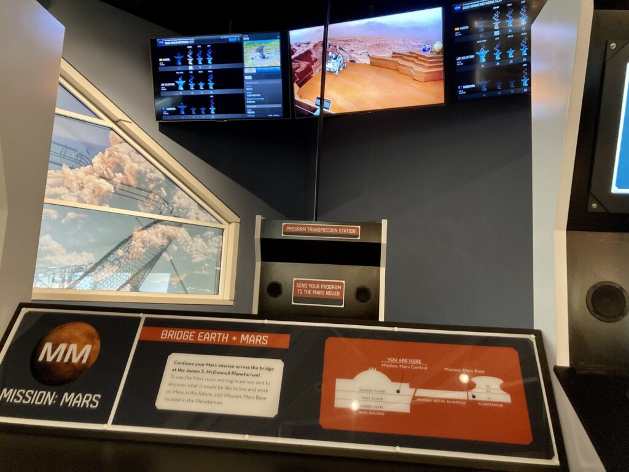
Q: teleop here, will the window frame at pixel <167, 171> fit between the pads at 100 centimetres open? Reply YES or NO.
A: NO
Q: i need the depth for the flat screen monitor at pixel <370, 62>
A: About 384.6 centimetres
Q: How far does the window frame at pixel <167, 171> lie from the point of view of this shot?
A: About 436.4 centimetres
